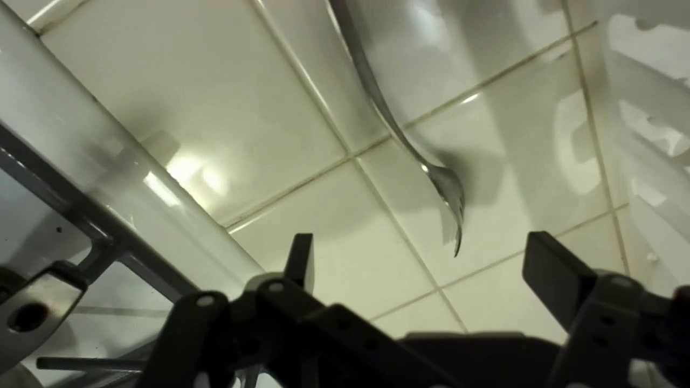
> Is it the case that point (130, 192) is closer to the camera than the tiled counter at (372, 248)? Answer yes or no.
yes
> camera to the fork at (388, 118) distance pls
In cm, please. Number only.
18.8
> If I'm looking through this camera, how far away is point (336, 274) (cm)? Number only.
24.0
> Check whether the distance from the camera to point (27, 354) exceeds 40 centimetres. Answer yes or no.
no
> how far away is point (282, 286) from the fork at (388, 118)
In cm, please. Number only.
10.4
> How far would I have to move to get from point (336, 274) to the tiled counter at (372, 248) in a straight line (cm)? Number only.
2.9
